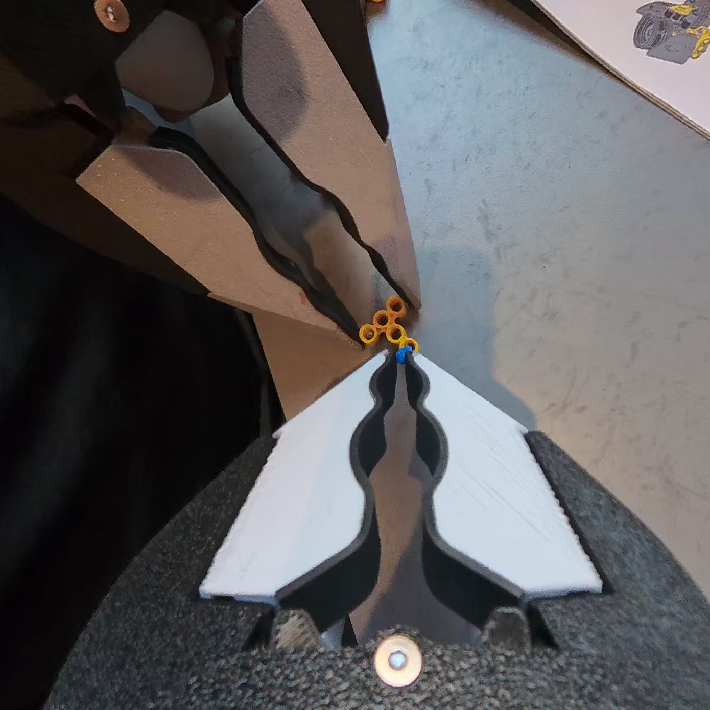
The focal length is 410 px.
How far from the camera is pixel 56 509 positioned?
0.190 meters

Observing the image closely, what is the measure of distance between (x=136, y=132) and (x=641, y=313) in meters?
0.172

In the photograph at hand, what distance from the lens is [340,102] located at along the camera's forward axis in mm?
118

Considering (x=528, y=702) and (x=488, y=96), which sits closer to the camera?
(x=528, y=702)

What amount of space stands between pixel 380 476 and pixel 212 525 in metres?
0.107

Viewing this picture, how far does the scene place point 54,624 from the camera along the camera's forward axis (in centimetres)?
20.5

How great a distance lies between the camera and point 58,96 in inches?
4.00

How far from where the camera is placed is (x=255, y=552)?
0.068 meters

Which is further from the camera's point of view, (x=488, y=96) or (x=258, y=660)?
(x=488, y=96)

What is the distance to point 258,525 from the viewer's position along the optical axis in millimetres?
73

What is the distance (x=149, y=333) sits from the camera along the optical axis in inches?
9.28

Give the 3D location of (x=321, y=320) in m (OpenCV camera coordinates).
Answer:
(-0.010, -0.011, 0.153)

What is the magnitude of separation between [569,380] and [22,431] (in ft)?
0.740

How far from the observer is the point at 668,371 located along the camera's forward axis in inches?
5.66

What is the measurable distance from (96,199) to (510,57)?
16.1 centimetres

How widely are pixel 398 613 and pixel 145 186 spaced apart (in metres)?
0.175

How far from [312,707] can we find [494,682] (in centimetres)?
2.2

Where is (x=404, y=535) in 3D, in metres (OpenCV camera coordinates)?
(0.022, 0.078, 0.166)

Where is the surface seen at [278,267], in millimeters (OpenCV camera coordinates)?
(-23, -26, 138)

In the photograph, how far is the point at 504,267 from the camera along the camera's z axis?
16.6 centimetres
